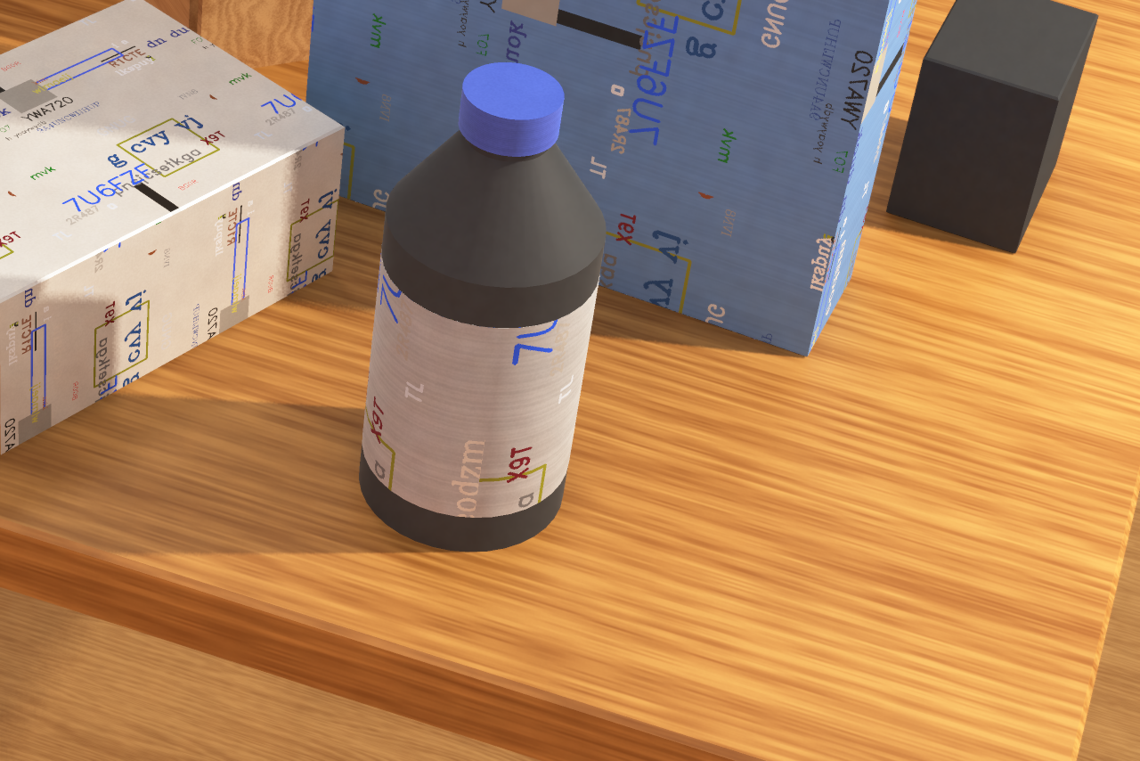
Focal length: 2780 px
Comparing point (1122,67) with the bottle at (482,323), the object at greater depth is point (1122,67).
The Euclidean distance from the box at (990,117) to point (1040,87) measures two centimetres.
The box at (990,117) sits one hundred two centimetres from the camera.
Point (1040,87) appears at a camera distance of one hundred one centimetres.
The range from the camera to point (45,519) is eighty-seven centimetres.
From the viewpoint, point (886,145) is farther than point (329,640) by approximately twenty-four centimetres.
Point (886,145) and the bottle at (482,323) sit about thirty-two centimetres from each other.
